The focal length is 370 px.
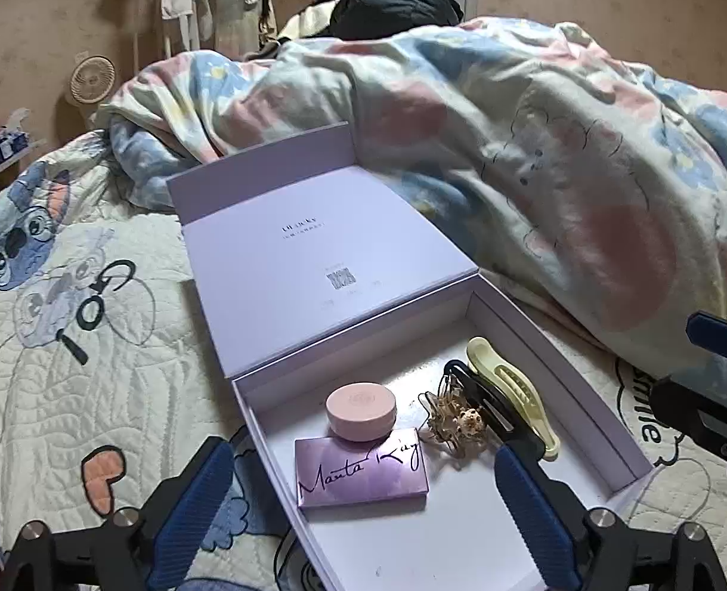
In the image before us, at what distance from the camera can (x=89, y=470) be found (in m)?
0.223

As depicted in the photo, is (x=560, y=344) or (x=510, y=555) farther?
(x=560, y=344)

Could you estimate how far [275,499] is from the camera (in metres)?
0.229

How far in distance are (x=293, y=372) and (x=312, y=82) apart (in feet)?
1.263

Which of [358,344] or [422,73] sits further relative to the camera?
[422,73]

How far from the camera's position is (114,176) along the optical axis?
562mm

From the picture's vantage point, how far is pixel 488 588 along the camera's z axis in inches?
6.95

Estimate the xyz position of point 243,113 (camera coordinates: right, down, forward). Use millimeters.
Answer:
(-170, -268, 466)

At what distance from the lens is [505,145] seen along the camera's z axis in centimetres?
34.5

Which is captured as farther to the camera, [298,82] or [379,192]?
[298,82]

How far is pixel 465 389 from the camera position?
254 millimetres

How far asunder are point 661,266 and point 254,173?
43.1 centimetres

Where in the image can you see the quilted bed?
[35,385]

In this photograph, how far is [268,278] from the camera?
11.81 inches

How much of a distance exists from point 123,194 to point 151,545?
695mm

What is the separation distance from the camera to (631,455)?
0.633ft

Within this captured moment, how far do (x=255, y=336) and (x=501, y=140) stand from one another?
31.2 cm

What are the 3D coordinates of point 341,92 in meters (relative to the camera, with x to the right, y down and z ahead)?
(-0.027, -0.258, 0.413)
